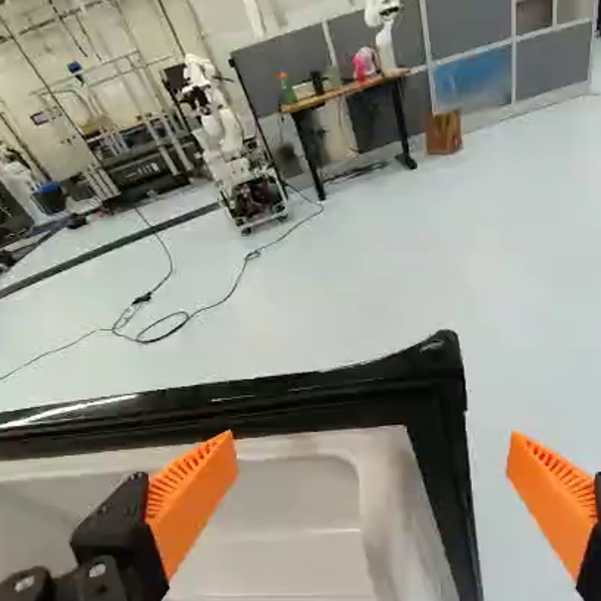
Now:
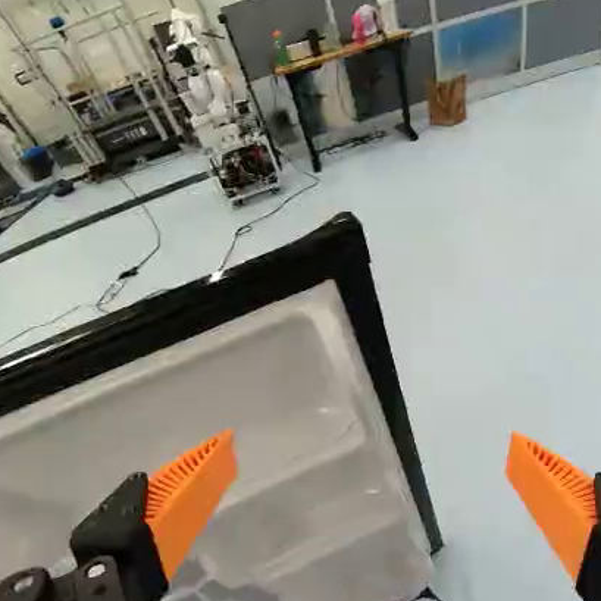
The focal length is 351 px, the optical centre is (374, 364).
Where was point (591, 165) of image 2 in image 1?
[583, 186]
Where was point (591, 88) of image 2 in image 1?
[579, 117]
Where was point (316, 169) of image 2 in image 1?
[321, 198]
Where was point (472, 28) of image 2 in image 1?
[465, 66]
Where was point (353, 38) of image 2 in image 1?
[354, 78]
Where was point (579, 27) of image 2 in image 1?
[567, 61]
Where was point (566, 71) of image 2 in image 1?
[555, 102]
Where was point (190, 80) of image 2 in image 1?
[203, 118]
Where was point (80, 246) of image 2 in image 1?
[93, 274]
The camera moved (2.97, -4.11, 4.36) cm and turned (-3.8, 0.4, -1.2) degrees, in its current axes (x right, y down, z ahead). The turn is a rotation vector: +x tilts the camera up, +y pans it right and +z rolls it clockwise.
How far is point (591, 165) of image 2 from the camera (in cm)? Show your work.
Match in image 1: (583, 186)
Lens distortion: small
With the camera's turn undone = (583, 186) rotated by (3.8, -0.4, 1.2) degrees = (591, 161)
Disparity in y = 161 - 165 = -4 px, too small to triangulate
Estimated depth ≈ 207.6 cm
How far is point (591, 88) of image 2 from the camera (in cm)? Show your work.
Match in image 1: (579, 117)
Lens distortion: too large to triangulate
Estimated depth ≈ 304.1 cm
